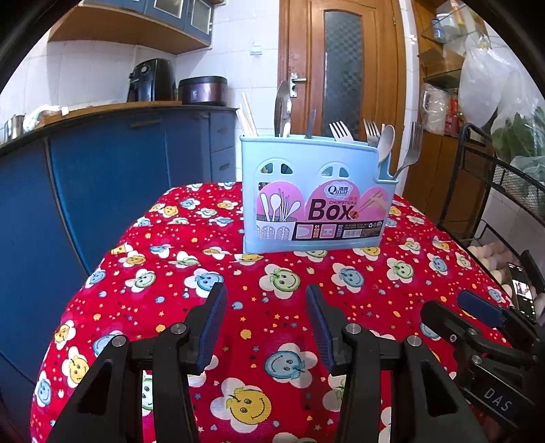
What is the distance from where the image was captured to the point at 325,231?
0.236 metres

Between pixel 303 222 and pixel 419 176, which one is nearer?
pixel 303 222

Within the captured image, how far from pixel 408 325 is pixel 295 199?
0.171 m

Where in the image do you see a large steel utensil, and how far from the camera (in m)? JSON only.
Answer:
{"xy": [283, 111], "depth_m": 0.218}

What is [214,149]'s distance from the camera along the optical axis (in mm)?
1088

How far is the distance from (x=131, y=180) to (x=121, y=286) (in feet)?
1.667

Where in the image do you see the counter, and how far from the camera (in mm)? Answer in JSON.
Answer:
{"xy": [153, 107], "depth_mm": 536}

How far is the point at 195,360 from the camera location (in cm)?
6.2

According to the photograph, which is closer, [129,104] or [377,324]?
[377,324]

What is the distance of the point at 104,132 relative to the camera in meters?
0.386

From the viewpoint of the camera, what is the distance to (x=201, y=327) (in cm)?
7.7

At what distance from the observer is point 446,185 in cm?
69.3

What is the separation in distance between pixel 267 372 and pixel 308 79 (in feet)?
4.784

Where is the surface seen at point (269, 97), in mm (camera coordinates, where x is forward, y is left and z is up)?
(1185, -7, 898)

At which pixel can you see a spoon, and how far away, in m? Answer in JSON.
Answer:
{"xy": [387, 141], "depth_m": 0.227}

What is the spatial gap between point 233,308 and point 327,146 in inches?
6.91

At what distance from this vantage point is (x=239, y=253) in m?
0.266

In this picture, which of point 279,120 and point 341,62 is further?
point 341,62

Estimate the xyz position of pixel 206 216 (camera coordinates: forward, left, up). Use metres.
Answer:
(0.344, 0.104, 0.029)

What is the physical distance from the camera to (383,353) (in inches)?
2.50
